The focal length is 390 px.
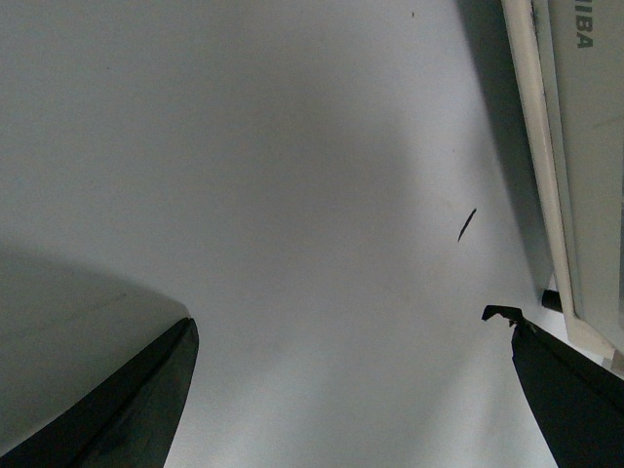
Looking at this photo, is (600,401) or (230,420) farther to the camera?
(230,420)

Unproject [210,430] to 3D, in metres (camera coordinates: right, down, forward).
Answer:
(-0.028, 0.053, 0.107)

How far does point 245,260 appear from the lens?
0.106 meters

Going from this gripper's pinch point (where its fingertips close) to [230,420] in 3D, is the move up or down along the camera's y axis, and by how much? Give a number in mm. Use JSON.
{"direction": "down", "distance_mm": 31}

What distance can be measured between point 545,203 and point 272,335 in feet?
0.476

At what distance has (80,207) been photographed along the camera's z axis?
0.076 meters

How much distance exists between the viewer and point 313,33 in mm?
107

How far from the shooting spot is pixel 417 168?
0.154 meters

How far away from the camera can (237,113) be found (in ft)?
0.314

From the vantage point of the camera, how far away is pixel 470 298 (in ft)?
0.698

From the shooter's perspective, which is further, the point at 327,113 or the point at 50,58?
the point at 327,113

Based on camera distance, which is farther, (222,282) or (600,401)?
(222,282)

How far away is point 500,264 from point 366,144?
5.80 inches

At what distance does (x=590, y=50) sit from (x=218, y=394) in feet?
0.501

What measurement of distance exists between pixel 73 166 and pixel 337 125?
73 mm

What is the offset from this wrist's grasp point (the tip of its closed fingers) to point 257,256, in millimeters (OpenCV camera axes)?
(-24, -17, 7)

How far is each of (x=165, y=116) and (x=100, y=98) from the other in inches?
0.51

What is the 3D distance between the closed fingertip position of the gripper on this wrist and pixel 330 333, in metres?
0.036

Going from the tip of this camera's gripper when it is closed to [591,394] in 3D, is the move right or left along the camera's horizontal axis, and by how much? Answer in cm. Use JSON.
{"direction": "right", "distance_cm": 4.4}

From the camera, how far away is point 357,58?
0.120 metres

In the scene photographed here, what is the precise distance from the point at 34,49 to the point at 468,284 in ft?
0.658

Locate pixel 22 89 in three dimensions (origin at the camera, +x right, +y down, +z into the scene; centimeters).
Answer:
(-5.0, -2.6, 6.7)

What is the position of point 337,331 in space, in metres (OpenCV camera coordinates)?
(0.009, 0.033, 0.138)

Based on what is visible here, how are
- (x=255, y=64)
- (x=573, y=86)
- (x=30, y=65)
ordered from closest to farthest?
(x=30, y=65) → (x=255, y=64) → (x=573, y=86)

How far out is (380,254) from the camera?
148mm

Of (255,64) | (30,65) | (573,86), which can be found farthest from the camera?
(573,86)

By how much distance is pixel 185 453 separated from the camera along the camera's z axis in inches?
4.04
